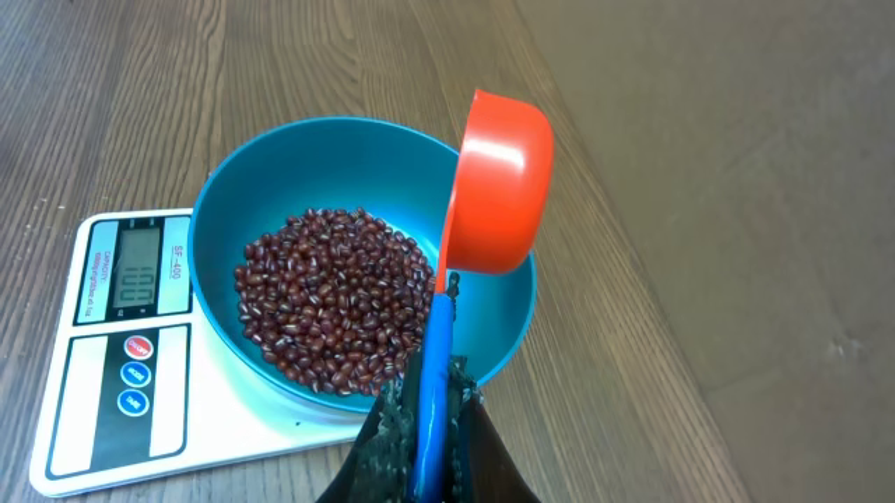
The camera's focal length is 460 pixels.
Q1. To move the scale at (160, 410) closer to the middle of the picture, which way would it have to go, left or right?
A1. Right

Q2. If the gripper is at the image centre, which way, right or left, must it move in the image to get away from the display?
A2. Right

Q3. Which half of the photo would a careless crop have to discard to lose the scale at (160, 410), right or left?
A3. Left

